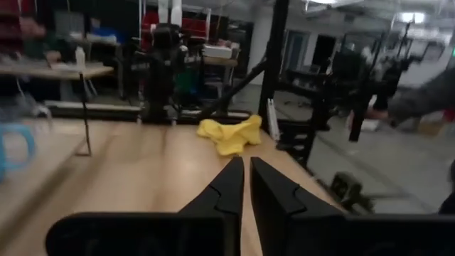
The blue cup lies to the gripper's left.
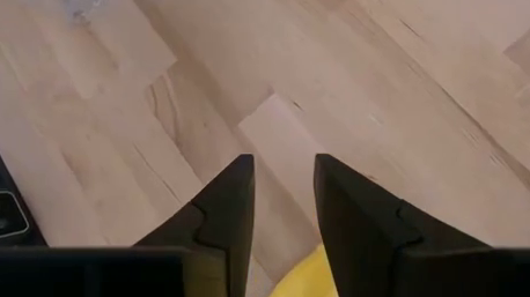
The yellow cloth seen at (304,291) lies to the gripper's right.
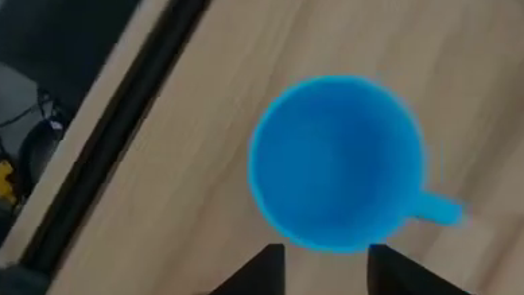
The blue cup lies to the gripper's right.
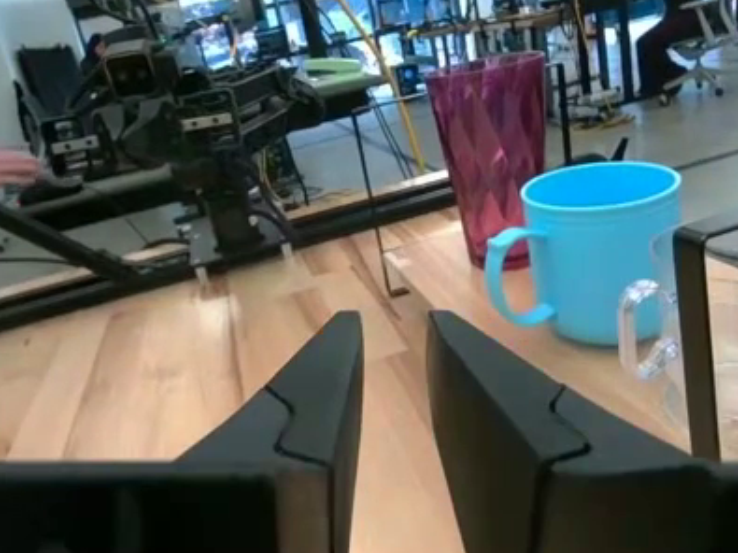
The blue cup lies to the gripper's right.
